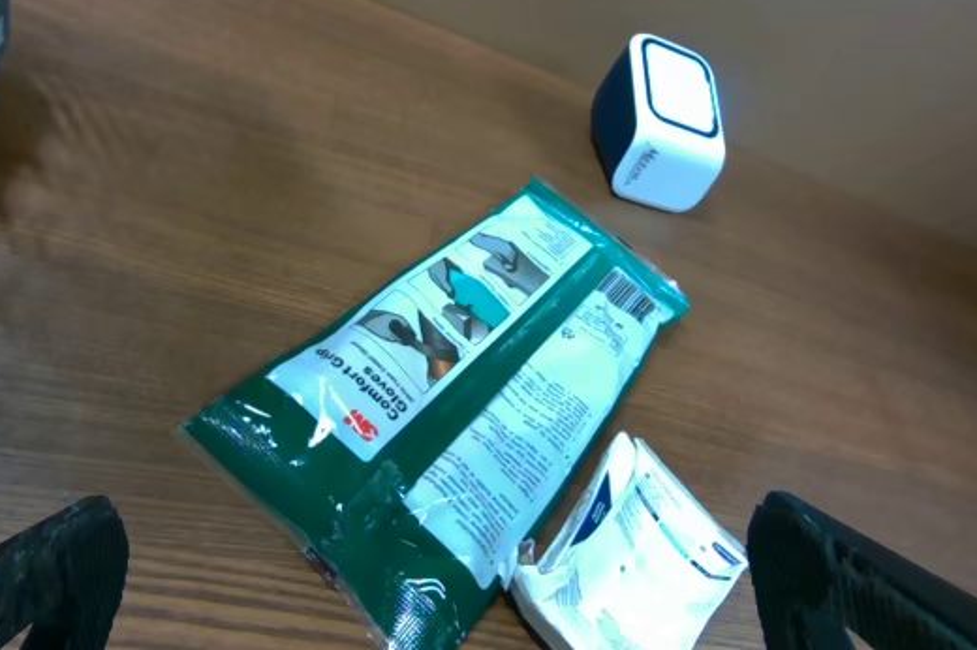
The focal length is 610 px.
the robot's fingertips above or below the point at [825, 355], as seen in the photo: Below.
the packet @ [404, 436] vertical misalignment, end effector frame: Down 0.094 m.
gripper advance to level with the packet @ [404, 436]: 0.146 m.
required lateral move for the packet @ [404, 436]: Left.
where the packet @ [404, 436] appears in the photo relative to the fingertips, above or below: Above.
